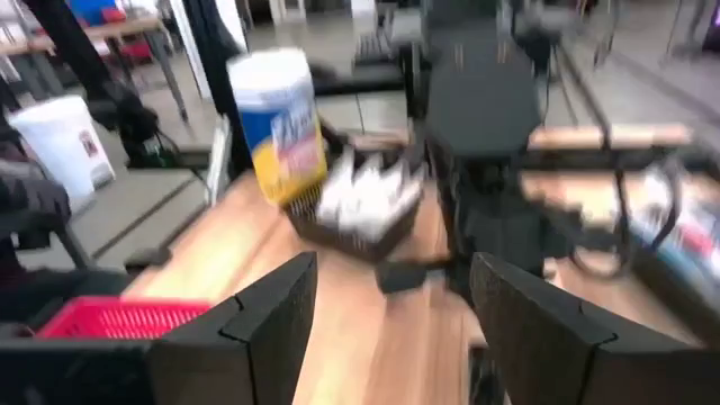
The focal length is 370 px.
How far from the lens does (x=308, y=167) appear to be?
1.741 ft

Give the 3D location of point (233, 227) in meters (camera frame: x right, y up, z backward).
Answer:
(-0.189, -0.035, -0.543)

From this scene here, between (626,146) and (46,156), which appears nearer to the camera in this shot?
(626,146)

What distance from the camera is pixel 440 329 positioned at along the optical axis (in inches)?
13.67

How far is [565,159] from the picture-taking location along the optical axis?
0.57 meters

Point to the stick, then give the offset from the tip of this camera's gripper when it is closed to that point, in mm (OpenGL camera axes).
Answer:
(402, 276), offset (20, -34, -156)

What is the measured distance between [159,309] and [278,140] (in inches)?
9.88

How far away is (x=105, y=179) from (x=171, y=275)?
2.89 metres

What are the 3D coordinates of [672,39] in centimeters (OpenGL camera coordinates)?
(358.6, 189.5, -416.6)

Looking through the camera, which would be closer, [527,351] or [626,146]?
[527,351]

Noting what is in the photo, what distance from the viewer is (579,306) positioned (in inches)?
2.73

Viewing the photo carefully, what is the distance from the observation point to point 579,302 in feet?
0.24

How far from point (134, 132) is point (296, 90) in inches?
17.20

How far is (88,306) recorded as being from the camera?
35.7 cm

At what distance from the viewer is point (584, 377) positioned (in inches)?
2.34

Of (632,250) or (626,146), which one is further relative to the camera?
(626,146)

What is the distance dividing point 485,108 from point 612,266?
0.30m

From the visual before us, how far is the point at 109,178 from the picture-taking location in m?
2.83
